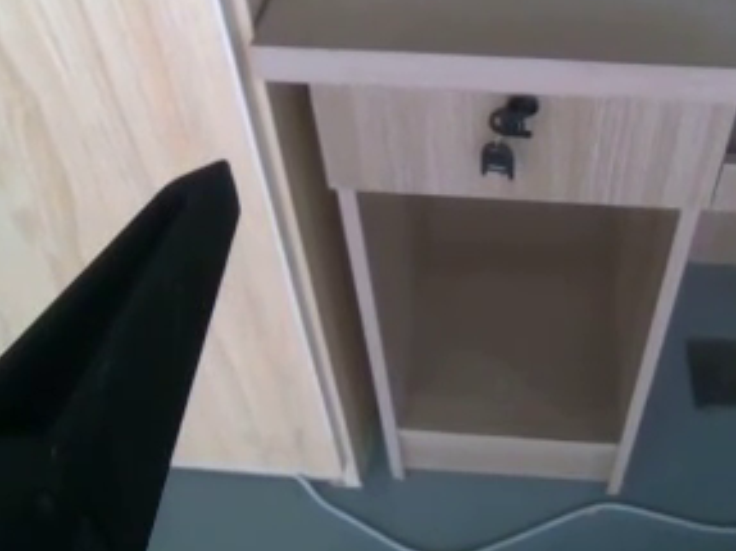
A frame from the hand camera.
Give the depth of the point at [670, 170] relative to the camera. Around 59.0 cm.
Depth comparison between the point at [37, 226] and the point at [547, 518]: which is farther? The point at [547, 518] is farther.
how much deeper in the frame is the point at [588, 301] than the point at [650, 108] The point at [588, 301] is 52.3 cm farther back.
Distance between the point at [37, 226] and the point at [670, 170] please Roughly 50.3 cm in a straight line.
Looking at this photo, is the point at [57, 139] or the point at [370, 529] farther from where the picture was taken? The point at [370, 529] is more distant.
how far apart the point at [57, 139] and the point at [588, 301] It comes to 67.4 cm.
